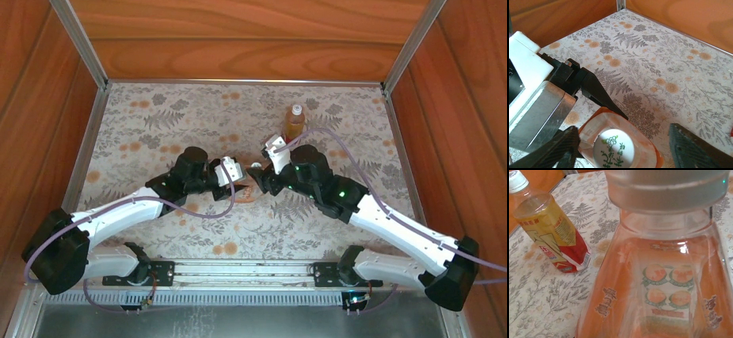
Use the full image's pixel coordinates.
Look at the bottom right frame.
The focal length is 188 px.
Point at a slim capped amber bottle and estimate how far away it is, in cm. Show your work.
Position in the image: (549, 227)
Opposite edges: (527, 233), (561, 209)
Size in pixels = √((561 - 527)² + (233 - 209)²) = 42 px
Physical size ≈ 6.5 cm
Distance from the camera = focal length · physical size / size in pixels = 188 · 6.5 / 42 = 29.1 cm
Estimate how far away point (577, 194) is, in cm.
57.7
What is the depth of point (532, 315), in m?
0.334
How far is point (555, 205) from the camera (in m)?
0.283
